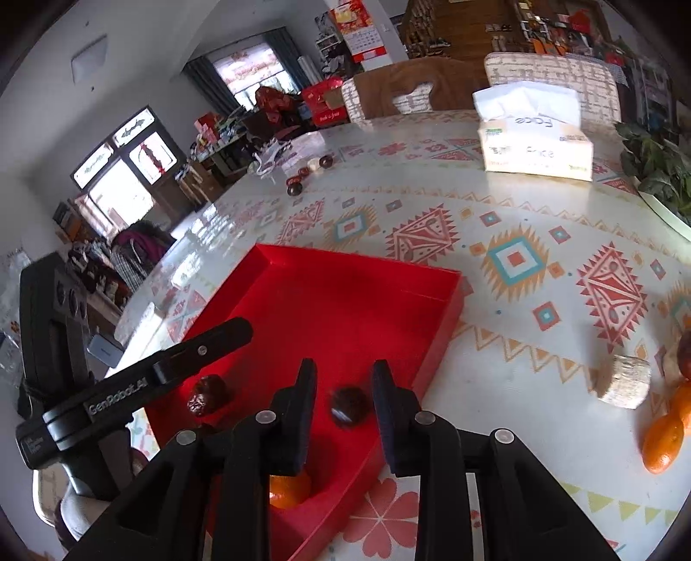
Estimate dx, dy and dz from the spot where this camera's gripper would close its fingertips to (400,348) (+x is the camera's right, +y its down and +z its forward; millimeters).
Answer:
(39, -2, 49)

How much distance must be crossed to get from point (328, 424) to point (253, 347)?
0.113 metres

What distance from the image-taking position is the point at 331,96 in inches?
82.10

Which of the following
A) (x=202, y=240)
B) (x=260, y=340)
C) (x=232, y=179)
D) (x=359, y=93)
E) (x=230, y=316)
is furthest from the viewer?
(x=232, y=179)

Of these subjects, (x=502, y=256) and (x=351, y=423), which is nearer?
(x=351, y=423)

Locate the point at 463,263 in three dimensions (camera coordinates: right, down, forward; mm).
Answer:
(100, -29, 200)

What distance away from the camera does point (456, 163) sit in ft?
0.974

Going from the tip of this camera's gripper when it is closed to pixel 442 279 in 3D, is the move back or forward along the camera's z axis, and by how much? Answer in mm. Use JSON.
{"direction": "forward", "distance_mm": 37}

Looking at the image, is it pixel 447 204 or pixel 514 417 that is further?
pixel 447 204

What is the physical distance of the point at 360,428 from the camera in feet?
0.504

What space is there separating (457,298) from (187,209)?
505.9cm

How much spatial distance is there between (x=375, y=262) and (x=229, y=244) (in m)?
0.331

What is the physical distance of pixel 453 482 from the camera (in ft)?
0.163

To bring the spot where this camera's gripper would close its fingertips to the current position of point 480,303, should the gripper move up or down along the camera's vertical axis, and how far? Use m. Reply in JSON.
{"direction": "up", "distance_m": 0.033}

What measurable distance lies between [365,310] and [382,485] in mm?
131

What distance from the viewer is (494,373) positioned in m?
0.140

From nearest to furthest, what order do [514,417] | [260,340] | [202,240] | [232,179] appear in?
[514,417]
[260,340]
[202,240]
[232,179]

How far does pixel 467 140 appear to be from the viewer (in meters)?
0.327

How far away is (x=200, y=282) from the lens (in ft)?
1.297

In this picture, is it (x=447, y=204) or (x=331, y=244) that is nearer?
(x=447, y=204)

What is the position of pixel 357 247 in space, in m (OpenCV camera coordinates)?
(0.017, -0.051, 0.269)

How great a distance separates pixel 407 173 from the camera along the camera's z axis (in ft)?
1.070

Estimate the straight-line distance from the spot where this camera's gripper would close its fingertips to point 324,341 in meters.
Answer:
0.081

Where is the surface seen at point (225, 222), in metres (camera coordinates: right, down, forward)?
(-0.254, -0.165, 0.524)

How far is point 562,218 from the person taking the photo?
17.6 cm

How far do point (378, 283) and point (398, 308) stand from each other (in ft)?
0.098

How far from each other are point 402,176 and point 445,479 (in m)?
0.350
